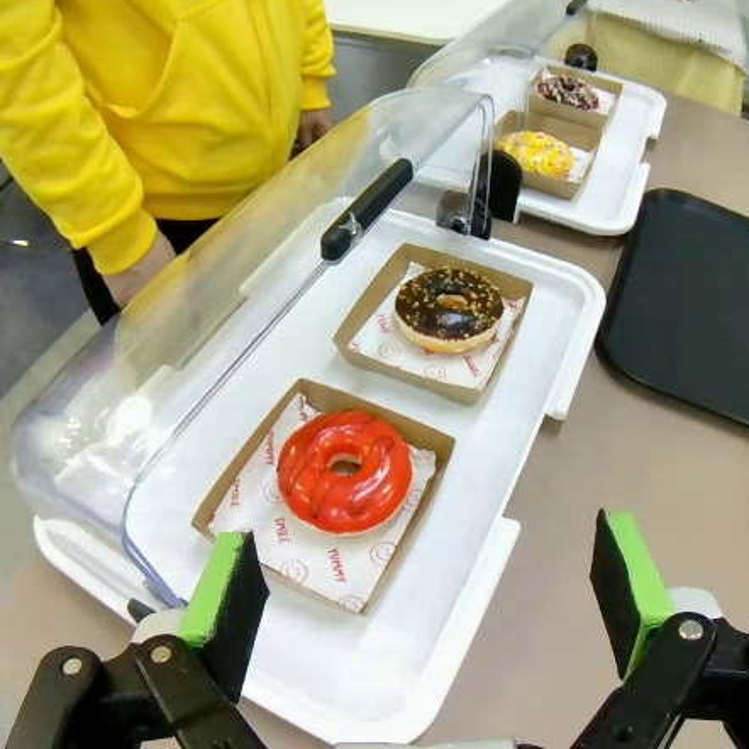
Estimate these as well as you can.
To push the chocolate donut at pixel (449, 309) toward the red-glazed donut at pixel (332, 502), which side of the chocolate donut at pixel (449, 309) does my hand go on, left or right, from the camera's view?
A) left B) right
B) right
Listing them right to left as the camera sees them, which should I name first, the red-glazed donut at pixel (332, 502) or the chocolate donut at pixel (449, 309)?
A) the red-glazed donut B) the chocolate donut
B) the chocolate donut
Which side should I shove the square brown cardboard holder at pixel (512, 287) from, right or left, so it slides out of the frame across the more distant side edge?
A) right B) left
A) right
